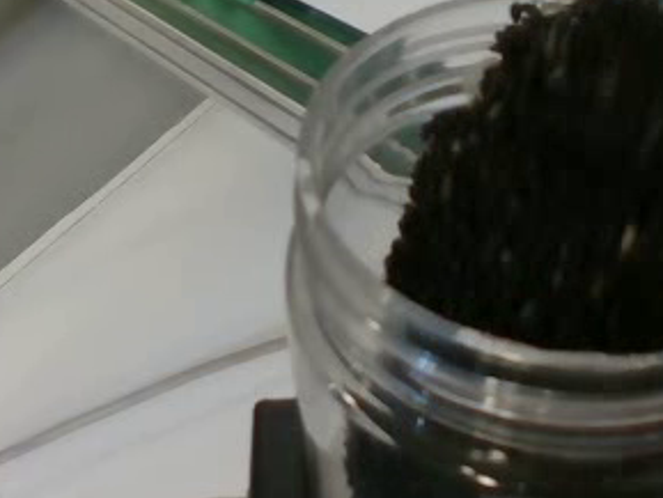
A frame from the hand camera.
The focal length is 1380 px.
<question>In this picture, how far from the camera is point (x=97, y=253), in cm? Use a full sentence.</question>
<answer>Relative to the camera, point (x=97, y=253) sits at a depth of 88.0 cm.</answer>
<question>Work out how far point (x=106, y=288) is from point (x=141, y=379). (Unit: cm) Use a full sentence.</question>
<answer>Point (x=106, y=288) and point (x=141, y=379) sit about 8.3 cm from each other.</answer>
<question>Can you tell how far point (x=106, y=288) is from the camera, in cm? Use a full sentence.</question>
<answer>In camera coordinates, point (x=106, y=288) has a depth of 85.5 cm.</answer>
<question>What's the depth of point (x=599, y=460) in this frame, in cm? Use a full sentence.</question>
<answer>Relative to the camera, point (x=599, y=460) sits at a depth of 14.6 cm.</answer>
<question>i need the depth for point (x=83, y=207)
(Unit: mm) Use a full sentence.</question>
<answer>The camera is separated from point (x=83, y=207) by 914 mm.</answer>
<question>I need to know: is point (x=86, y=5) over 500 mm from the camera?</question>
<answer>Yes</answer>
